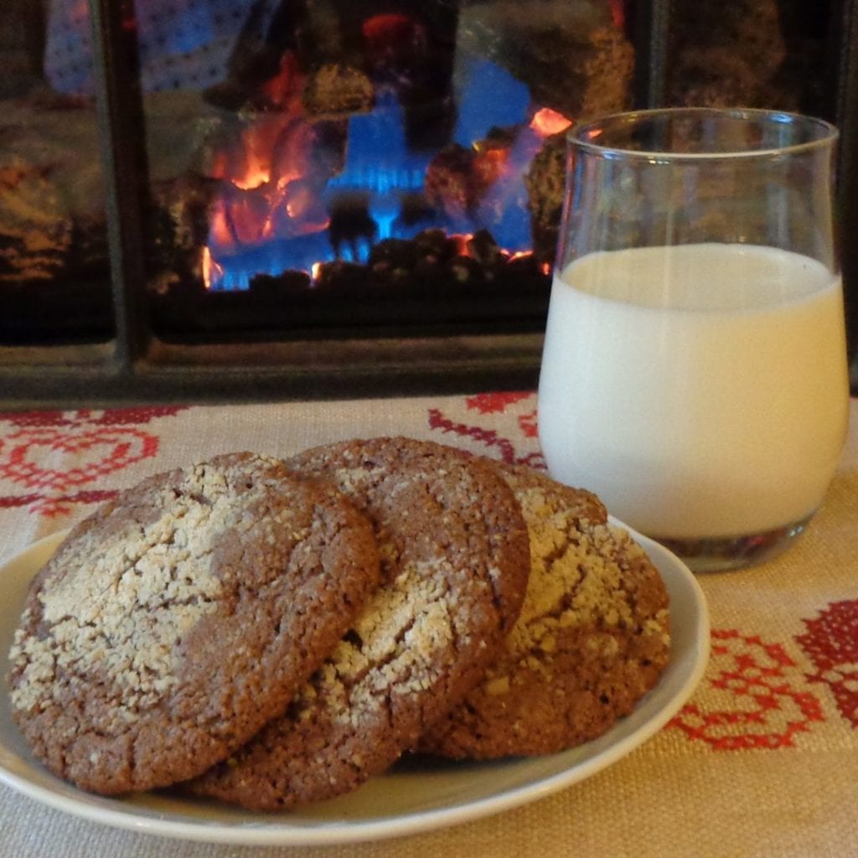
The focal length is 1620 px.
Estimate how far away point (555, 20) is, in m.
0.60
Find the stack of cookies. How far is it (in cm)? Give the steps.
Pixel: (328, 622)
Edge pixels: (9, 659), (664, 586)
Span in the image = √((664 - 9)² + (659 - 586)²) = 659 px
Physical span ≈ 13.3 cm
Depth = focal length · physical span / span in the image = 1620 · 13.3 / 659 = 32.7 cm
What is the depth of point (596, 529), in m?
0.36
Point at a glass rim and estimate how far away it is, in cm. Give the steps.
Pixel: (700, 112)
Edge pixels: (566, 136), (836, 131)
Span in the image = √((836 - 566)² + (136 - 131)²) = 270 px
Physical span ≈ 6.7 cm
Depth = focal length · physical span / span in the image = 1620 · 6.7 / 270 = 40.2 cm
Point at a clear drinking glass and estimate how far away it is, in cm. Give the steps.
Pixel: (697, 328)
Edge pixels: (693, 108), (704, 568)
Span in the image = √((704 - 693)² + (568 - 108)²) = 460 px
Physical span ≈ 11.4 cm
Depth = focal length · physical span / span in the image = 1620 · 11.4 / 460 = 40.1 cm
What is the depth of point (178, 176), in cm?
61.2
